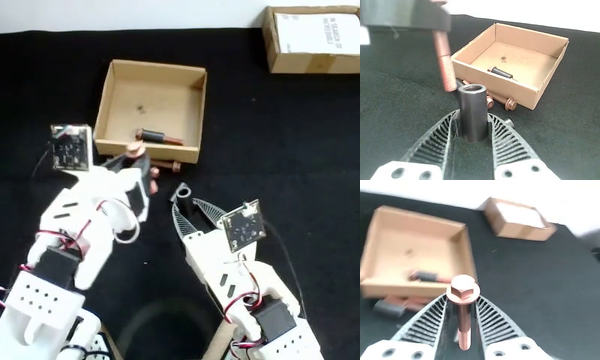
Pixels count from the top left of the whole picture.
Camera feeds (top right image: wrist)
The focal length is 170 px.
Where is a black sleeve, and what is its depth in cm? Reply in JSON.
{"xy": [473, 108], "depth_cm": 11.0}
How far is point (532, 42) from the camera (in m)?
0.358
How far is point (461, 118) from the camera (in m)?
0.116
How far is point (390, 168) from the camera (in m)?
0.074
